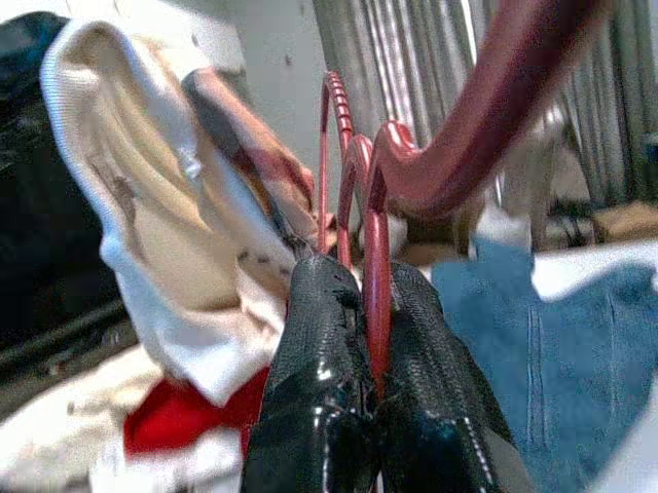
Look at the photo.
Could you estimate how far point <592, 477> is from the camera, in cm? Just the number.
Answer:
27.0
What's the z-distance of point <38, 457> from the camera, in cm? Just the number.
Answer:
43.0
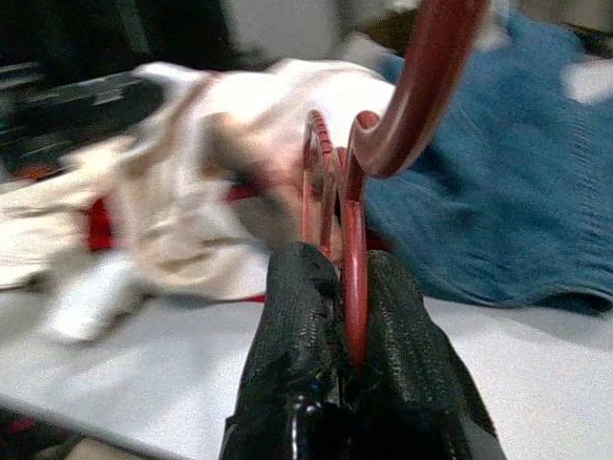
Could you estimate how far point <347, 71> is from the camera, in cm? Just the number.
Answer:
36.8
What's the z-distance of point <455, 155> from the camera, in cm? Just the number.
Answer:
26.9
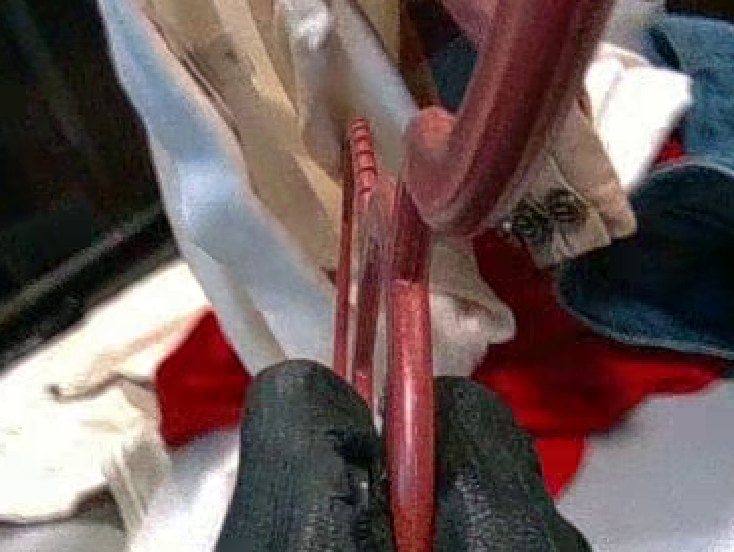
Could you estimate how far point <249, 253> is from the camera, in cm? Just the number.
Answer:
23.7
What's the z-distance of point <286, 453> from the camera, in cm? Just the number.
Answer:
7.1
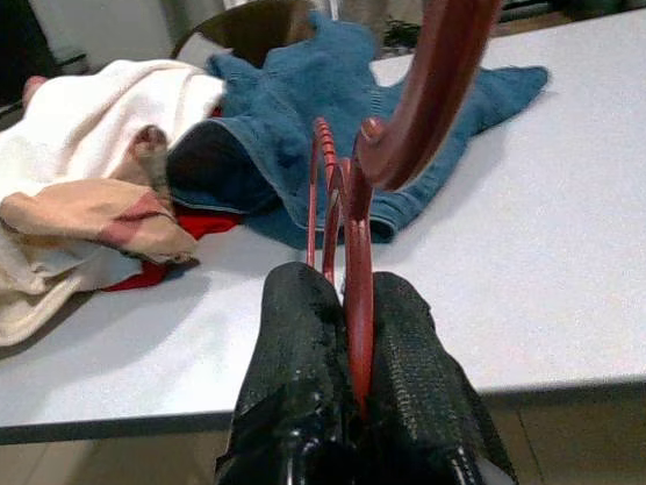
Could you estimate how far point <532, 71> is from the camera, in cm? Just the number.
Answer:
49.7
What's the z-distance of point <109, 398> from the camera, in cm? Just the number.
Answer:
23.0
